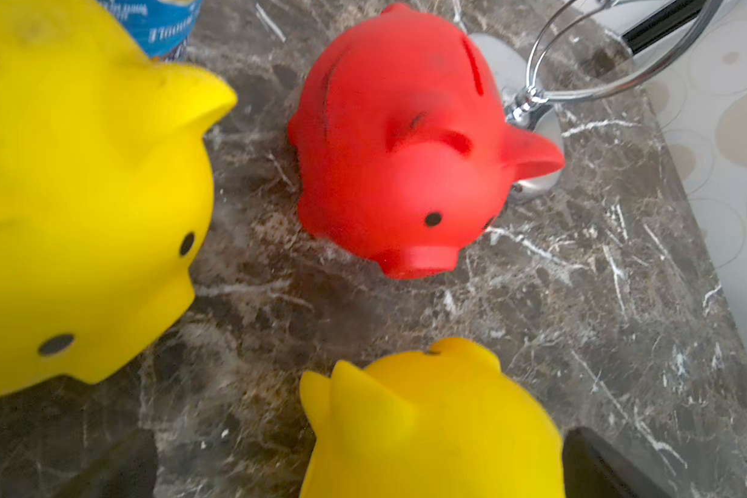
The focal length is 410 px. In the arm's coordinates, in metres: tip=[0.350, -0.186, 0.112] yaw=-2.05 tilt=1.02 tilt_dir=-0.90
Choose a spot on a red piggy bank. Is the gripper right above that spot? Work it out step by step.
Red piggy bank: at (412, 154)
Going straight down, the gripper lands at: (224, 436)
Gap right in the image: about 0.032 m
Gap up in the image: about 0.092 m
Image right, in the arm's axes = (cos(yaw), sin(yaw)) = (cos(-2.05), sin(-2.05)) = (-0.461, -0.887)
Image up, in the arm's axes = (-sin(yaw), cos(yaw)) = (0.887, -0.461)
Move = gap right * image right + gap up * image up = 0.032 * (-0.461, -0.887) + 0.092 * (0.887, -0.461) = (0.067, -0.071) m
Goal = tip + move = (0.350, -0.186) + (0.067, -0.071) = (0.417, -0.257) m
Distance to move = sqrt(0.067^2 + (-0.071)^2) = 0.098 m
Lined up (within 0.02 m)? 0.098 >= 0.02, so no
